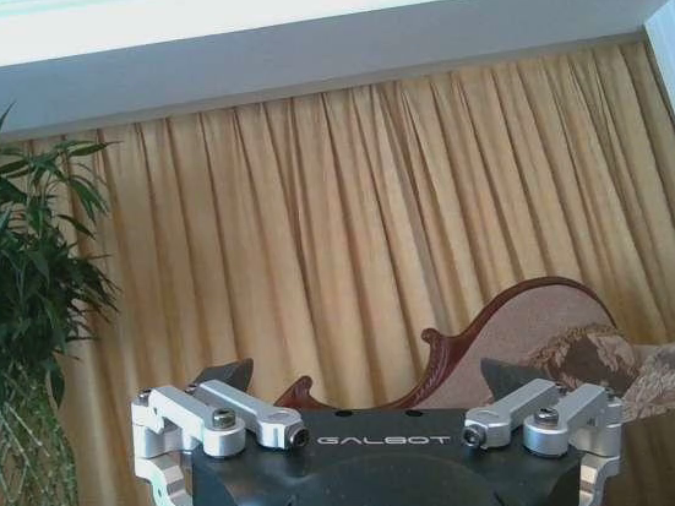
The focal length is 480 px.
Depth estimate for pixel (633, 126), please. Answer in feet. It's about 9.4 ft away.
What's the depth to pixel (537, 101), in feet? It's roughly 9.4 ft from the lens.
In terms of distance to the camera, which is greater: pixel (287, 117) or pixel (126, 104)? Pixel (287, 117) is more distant.
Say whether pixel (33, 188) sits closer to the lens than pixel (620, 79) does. yes
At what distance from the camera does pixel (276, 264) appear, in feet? 8.4 ft or so.
